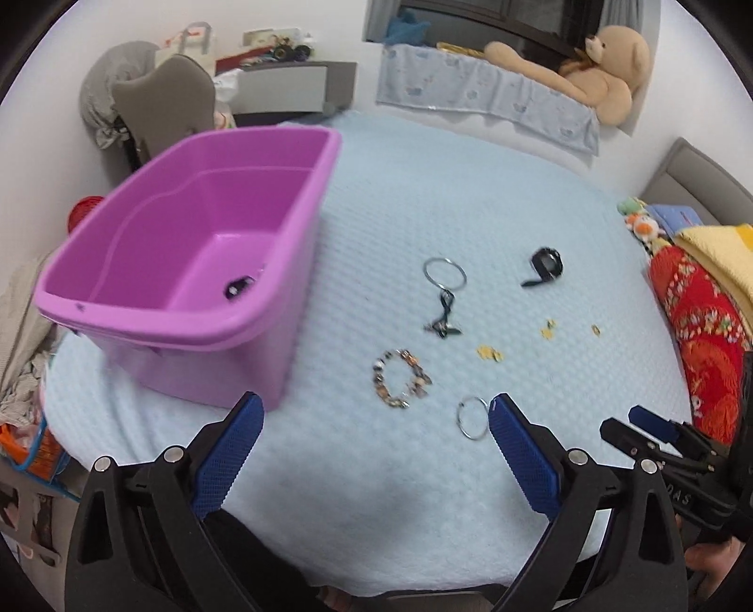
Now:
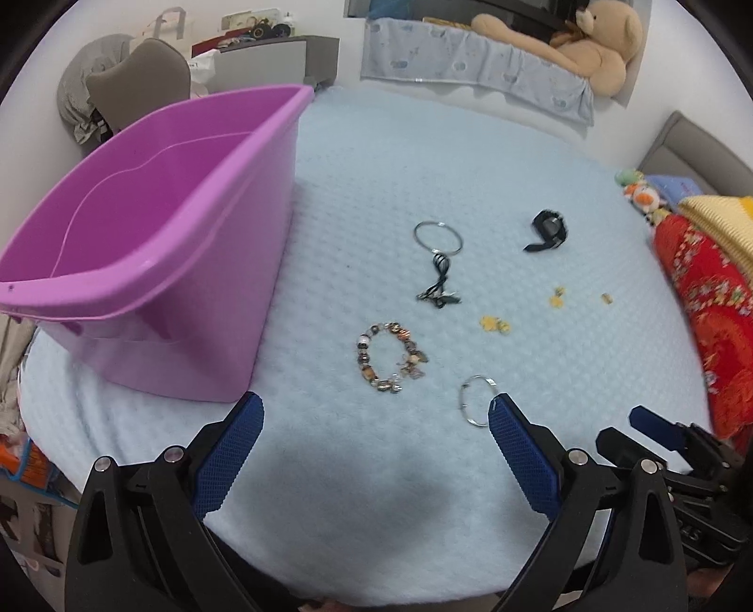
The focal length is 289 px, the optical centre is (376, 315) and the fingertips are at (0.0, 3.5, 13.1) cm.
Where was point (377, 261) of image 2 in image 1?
[391, 294]
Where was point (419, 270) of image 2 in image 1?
[427, 304]
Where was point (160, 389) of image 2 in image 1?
[200, 397]
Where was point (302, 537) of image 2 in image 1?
[323, 526]
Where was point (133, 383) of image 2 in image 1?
[171, 391]
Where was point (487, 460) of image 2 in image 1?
[478, 467]
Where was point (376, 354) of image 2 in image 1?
[389, 375]
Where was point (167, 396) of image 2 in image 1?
[207, 404]
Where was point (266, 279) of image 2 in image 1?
[295, 306]
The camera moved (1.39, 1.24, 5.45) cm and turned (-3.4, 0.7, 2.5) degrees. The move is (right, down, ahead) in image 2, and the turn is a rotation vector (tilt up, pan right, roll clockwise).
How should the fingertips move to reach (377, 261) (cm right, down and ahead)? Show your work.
In image 1: (391, 294)
Lens distortion: too large to triangulate
Depth: about 35.0 cm
Right of the camera = (x - centre x) * depth / focal length = (377 - 376) * 35.0 / 289 = 0.1 cm
Down from the camera = (y - centre y) * depth / focal length = (261 - 315) * 35.0 / 289 = -6.5 cm
Offset = (right, down, depth) - fingertips = (0.1, -6.5, 35.0) - (0.0, 3.5, 13.1) = (0.1, -10.0, 21.9) cm
Between the fingers? no
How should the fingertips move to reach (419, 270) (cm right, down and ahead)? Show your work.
In image 1: (427, 304)
Lens distortion: small
With the camera's turn undone = (427, 304) rotated by (3.4, -0.7, -2.5) degrees = (423, 285)
Parallax in y = 285 - 270 = 15 px
Pixels from centre = 285 - 315 = -30 px
Depth = (focal length * move down - pixels from centre * move ahead) / parallax = (289 * 1.24 - (-30) * 5.45) / 15 = (358.36 - (-163.5)) / 15 = 521.86 / 15 = 34.8 cm
Right of the camera = (x - centre x) * depth / focal length = (419 - 376) * 34.8 / 289 = 5.2 cm
Down from the camera = (y - centre y) * depth / focal length = (270 - 315) * 34.8 / 289 = -5.4 cm
Offset = (right, down, depth) - fingertips = (5.2, -5.4, 34.8) - (0.0, 3.5, 13.1) = (5.2, -8.9, 21.7) cm
Between the fingers? no
